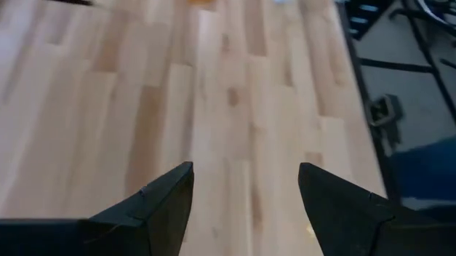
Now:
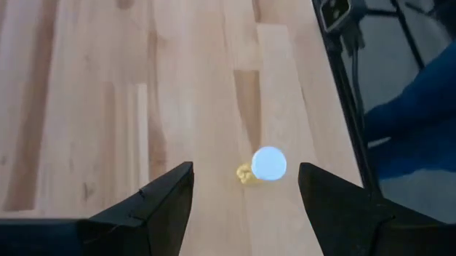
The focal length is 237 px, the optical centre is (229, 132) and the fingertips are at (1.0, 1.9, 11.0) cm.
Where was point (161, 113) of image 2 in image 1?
[258, 181]
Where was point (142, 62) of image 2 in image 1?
[245, 144]
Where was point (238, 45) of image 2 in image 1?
[308, 134]
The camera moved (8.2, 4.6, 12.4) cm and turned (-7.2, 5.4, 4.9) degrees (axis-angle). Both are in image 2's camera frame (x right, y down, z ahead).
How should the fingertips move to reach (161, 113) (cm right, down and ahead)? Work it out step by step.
In image 1: (258, 181)
Lens distortion: small
With the camera's turn undone = (258, 181) rotated by (7.2, -5.4, -4.9) degrees = (238, 149)
Parallax in x = 238 - 161 = 77 px
Pixels from centre = 238 - 229 = 9 px
Depth = (focal length * move right - pixels from centre * move ahead) / parallax = (237 * 8.2 - 9 * 12.4) / 77 = (1943.4 - 111.6) / 77 = 1831.8 / 77 = 23.8 cm
Right of the camera = (x - centre x) * depth / focal length = (161 - 229) * 23.8 / 237 = -6.8 cm
Down from the camera = (y - centre y) * depth / focal length = (113 - 132) * 23.8 / 237 = -1.9 cm
Offset = (right, down, depth) - fingertips = (-6.8, -1.9, 23.8) - (1.0, 1.9, 11.0) = (-7.8, -3.8, 12.8) cm
Would closing now pinch that exact spot? no
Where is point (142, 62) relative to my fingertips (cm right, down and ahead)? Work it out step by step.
In image 1: (245, 144)
Lens distortion: small
With the camera's turn undone = (245, 144) rotated by (7.2, -5.4, -4.9) degrees = (222, 114)
Parallax in x = 222 - 142 = 80 px
Pixels from centre = 222 - 229 = -7 px
Depth = (focal length * move right - pixels from centre * move ahead) / parallax = (237 * 8.2 - (-7) * 12.4) / 80 = (1943.4 - (-86.8)) / 80 = 2030.2 / 80 = 25.4 cm
Right of the camera: about -9.4 cm
Down from the camera: about -7.7 cm
Offset = (right, down, depth) - fingertips = (-9.4, -7.7, 25.4) - (1.0, 1.9, 11.0) = (-10.4, -9.6, 14.4) cm
Would closing now pinch that exact spot? no
